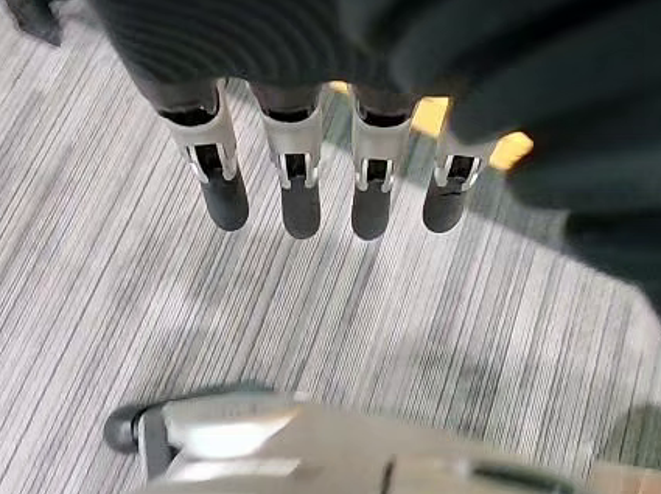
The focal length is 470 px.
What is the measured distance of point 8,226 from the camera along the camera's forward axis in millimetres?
528

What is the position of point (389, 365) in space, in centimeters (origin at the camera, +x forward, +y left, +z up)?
(54.6, -7.1, -14.2)

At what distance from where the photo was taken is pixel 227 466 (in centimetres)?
18.1

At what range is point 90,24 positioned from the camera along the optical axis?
2.001ft

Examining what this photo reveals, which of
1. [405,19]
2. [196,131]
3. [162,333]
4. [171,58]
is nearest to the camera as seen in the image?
[405,19]

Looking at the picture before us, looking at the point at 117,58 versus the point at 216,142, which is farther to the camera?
the point at 117,58

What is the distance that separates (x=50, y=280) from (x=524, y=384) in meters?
0.564

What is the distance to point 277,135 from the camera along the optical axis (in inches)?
5.79

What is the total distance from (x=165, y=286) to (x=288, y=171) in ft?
1.362

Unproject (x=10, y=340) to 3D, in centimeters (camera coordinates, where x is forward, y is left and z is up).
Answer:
(49.5, 33.3, -9.9)

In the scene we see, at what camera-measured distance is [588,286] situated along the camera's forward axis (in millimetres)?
619

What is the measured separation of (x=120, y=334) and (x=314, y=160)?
0.434 metres

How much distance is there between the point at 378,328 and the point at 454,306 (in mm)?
104

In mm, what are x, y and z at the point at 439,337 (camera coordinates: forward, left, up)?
(566, -135, -112)

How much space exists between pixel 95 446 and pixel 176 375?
105 millimetres

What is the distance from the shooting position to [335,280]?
56.6cm

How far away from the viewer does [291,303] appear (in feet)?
1.803

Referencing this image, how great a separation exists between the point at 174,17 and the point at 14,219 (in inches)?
21.97

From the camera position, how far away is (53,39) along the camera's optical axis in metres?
0.593

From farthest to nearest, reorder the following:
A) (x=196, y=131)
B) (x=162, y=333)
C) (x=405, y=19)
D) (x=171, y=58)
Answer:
(x=162, y=333) > (x=196, y=131) > (x=171, y=58) > (x=405, y=19)

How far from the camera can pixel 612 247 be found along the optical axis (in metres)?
0.073

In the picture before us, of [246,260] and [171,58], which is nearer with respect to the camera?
[171,58]
